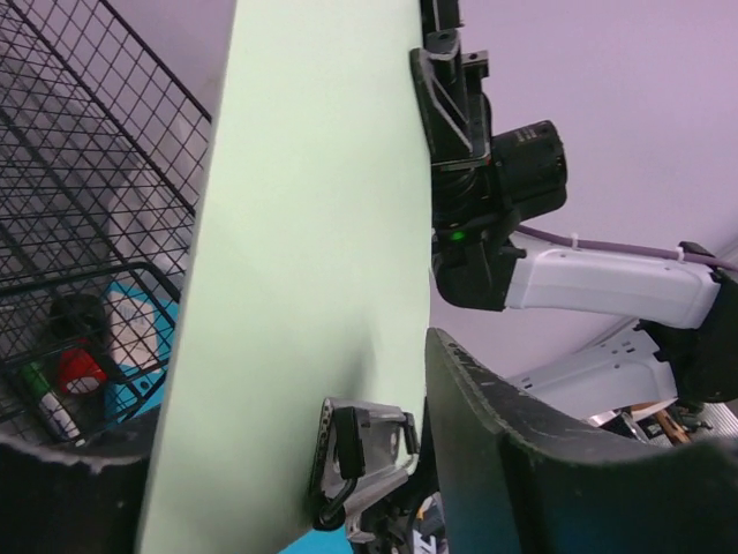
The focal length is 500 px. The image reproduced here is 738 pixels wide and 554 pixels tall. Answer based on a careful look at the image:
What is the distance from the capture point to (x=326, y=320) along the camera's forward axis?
0.116m

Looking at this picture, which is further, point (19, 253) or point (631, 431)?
point (631, 431)

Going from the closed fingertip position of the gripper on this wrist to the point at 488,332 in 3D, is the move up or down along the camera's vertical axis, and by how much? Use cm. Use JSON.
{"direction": "down", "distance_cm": 7.7}

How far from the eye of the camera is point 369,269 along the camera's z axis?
0.504 ft

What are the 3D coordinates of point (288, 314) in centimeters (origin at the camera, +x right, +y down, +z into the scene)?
(-1.5, 0.7, 9.5)

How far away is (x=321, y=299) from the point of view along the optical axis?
11.2cm

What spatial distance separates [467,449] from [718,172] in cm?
83.0

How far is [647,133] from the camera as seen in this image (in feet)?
2.319

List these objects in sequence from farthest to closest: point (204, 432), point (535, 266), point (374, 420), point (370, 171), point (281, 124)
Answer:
point (535, 266) > point (370, 171) > point (374, 420) > point (281, 124) > point (204, 432)

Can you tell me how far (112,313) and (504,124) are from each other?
0.558m

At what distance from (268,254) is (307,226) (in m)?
0.021

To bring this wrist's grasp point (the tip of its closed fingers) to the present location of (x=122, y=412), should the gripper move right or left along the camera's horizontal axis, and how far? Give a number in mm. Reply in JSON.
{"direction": "left", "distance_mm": 184}

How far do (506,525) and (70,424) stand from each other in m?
0.391

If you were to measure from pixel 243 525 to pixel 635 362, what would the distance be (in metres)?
0.486

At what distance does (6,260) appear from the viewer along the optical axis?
0.424m

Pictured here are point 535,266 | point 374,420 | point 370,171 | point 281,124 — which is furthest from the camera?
point 535,266

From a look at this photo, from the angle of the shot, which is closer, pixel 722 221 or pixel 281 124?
pixel 281 124

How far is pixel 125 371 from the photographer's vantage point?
39.8cm

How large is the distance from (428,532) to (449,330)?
0.344m

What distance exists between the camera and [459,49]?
0.332 metres

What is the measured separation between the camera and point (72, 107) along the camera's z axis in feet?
2.165

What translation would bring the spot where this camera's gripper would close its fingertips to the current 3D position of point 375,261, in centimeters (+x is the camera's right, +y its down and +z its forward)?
(0.6, -2.4, 1.4)

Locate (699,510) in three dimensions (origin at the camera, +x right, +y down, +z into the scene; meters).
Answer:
(0.022, 0.015, 0.033)

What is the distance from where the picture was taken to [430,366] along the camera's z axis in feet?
0.407

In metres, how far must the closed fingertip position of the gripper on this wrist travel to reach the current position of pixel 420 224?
0.120

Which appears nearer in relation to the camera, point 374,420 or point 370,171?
point 374,420

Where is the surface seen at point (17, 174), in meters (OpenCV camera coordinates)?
(-0.362, -0.105, 0.503)
